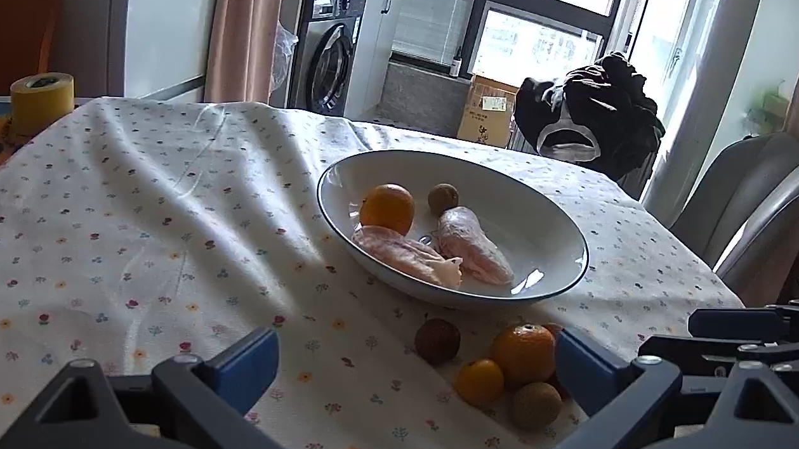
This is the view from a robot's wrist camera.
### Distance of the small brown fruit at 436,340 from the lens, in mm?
256 millimeters

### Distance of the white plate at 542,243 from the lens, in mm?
381 millimeters

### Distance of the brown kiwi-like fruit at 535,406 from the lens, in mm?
226 millimeters

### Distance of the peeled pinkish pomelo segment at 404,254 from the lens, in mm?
297 millimeters

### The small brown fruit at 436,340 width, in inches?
1 inch

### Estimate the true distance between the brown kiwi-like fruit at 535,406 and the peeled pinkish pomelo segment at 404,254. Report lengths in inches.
5 inches

